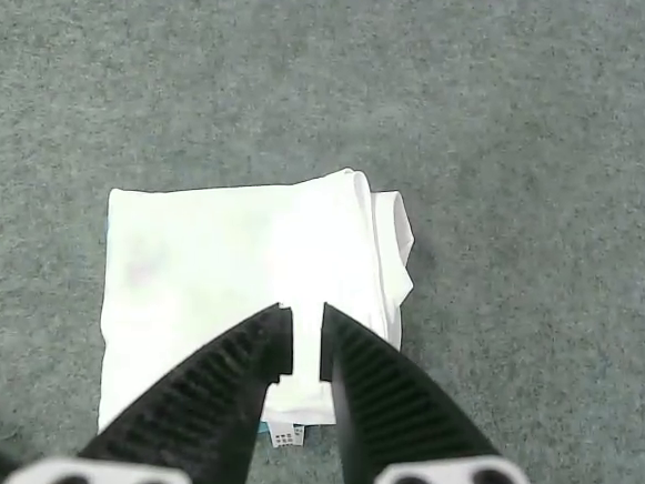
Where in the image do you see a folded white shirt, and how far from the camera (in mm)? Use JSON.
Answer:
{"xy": [240, 265], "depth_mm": 290}

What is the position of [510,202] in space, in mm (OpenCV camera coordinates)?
(132, -28, 357)

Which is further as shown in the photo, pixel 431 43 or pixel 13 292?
pixel 431 43

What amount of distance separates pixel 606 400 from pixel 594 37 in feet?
0.886

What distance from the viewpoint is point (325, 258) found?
288 millimetres

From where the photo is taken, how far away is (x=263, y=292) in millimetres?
286

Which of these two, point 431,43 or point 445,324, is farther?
point 431,43

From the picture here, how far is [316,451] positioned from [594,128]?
302 mm

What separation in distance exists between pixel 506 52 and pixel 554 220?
131 mm

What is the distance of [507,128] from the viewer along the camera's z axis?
1.208 feet

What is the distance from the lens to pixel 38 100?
33.4cm

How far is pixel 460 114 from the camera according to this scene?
366 mm

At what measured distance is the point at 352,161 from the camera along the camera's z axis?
1.147ft

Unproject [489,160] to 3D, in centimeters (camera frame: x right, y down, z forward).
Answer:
(11.9, -5.8, 36.2)

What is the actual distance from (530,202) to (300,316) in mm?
190

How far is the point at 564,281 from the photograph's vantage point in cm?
35.1

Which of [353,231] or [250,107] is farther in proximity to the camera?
[250,107]

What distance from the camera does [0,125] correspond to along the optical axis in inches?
12.90
